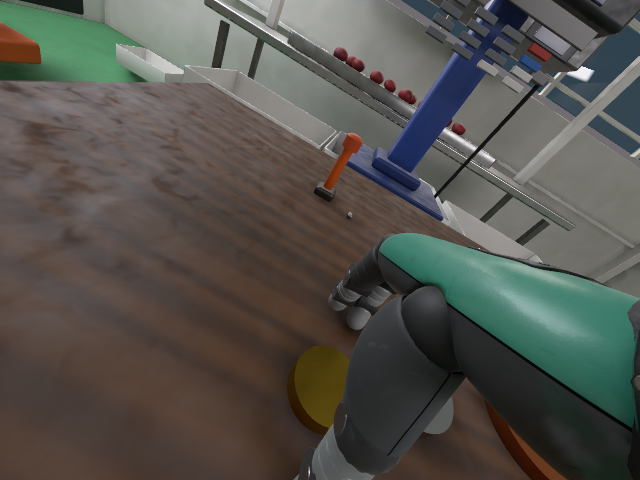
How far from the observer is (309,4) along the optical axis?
258.8cm

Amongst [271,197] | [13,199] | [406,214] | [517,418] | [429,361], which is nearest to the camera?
[517,418]

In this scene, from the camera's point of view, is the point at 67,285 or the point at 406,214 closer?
the point at 67,285

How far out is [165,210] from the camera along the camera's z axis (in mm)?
252

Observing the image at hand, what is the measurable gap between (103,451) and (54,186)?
21.1 cm

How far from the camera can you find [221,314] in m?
0.200

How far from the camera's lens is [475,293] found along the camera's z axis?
7.6 centimetres

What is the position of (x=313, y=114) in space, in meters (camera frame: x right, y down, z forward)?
(-0.080, -1.543, 3.110)

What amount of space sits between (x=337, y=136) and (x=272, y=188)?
3.372 feet

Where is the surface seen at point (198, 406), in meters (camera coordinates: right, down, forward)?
(-0.073, 0.100, 0.151)

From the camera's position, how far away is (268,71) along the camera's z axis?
297.6cm

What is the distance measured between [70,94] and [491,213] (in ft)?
10.222

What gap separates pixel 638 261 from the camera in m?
3.061

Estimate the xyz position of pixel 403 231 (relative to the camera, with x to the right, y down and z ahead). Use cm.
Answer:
(16.3, -1.7, 49.5)

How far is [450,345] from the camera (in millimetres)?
81

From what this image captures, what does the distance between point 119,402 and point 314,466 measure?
109 mm

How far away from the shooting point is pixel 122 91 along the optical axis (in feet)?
1.264

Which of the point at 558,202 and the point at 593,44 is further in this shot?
the point at 558,202

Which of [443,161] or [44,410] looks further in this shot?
[443,161]

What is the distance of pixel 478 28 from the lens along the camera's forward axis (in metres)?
0.682

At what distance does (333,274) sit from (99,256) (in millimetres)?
214

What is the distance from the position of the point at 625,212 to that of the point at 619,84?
6.014 ft

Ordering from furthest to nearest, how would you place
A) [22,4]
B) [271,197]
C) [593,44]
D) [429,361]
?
1. [22,4]
2. [593,44]
3. [271,197]
4. [429,361]
